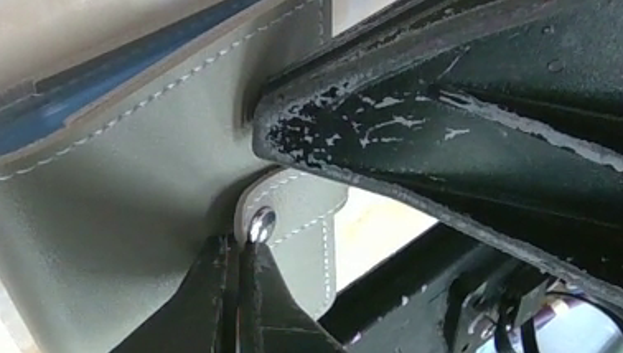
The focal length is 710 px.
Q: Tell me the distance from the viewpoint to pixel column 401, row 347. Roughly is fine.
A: ~307 millimetres
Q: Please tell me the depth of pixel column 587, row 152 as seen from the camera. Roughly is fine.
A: ~111 millimetres
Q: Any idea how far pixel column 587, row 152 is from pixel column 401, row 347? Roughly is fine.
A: ~210 millimetres
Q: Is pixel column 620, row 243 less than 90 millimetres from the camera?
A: no
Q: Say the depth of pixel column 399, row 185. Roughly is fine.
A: ~129 millimetres
